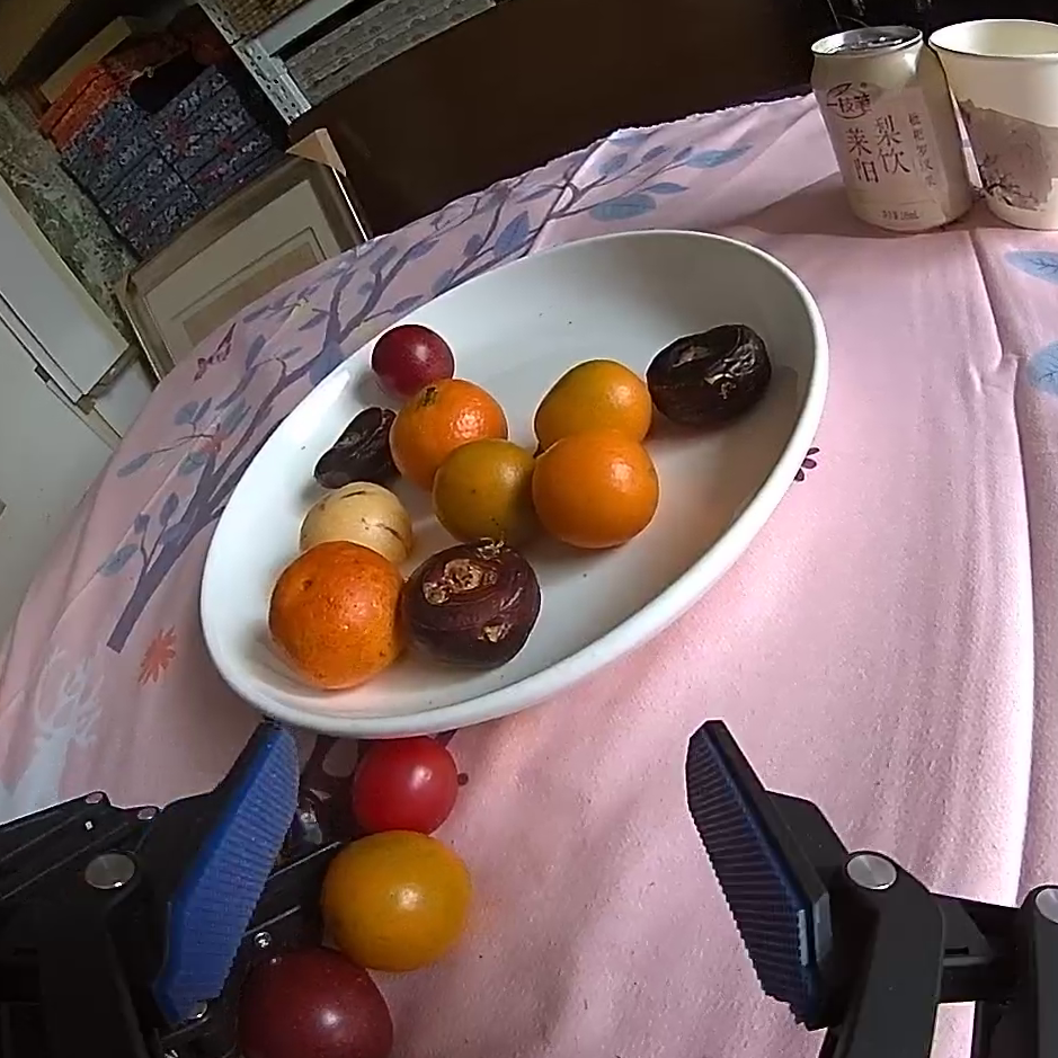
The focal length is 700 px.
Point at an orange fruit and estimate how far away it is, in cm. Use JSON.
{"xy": [593, 481], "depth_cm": 19.4}
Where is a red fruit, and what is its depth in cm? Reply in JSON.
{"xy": [406, 781], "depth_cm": 17.5}
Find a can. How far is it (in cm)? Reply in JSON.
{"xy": [881, 85], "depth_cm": 20.0}
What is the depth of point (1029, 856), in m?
0.102
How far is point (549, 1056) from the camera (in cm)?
12.9
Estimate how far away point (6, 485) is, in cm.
114.4
